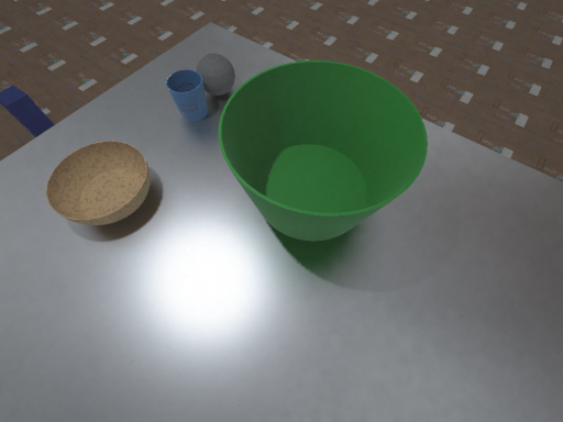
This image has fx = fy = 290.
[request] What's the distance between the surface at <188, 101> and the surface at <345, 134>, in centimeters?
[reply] 25 cm
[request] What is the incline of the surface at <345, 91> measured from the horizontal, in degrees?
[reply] 77 deg
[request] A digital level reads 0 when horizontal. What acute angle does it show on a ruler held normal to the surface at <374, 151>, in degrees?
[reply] 13 deg
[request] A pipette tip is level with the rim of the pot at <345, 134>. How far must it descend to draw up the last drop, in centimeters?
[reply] 12 cm
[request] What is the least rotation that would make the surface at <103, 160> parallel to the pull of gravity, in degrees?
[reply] 31 deg
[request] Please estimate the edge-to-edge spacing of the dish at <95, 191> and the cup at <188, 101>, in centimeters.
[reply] 11 cm
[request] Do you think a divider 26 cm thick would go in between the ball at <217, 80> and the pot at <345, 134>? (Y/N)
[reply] N
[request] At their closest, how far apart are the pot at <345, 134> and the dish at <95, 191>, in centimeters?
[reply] 13 cm
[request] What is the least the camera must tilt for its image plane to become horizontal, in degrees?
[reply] 29 deg
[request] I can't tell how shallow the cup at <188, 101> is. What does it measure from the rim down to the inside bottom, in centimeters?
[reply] 6 cm
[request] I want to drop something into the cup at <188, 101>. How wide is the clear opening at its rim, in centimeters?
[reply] 5 cm
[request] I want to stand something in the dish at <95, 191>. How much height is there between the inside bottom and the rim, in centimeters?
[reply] 4 cm
